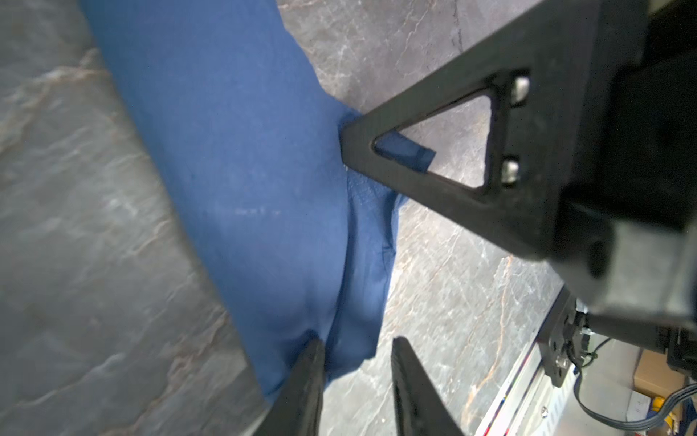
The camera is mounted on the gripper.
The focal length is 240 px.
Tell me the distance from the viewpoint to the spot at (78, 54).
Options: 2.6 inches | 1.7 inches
2.6 inches
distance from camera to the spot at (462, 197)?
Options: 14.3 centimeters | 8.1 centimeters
8.1 centimeters
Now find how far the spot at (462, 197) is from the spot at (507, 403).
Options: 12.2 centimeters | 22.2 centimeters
22.2 centimeters
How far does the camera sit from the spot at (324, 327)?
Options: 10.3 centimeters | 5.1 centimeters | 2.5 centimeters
10.3 centimeters
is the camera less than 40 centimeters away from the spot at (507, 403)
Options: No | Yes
Yes
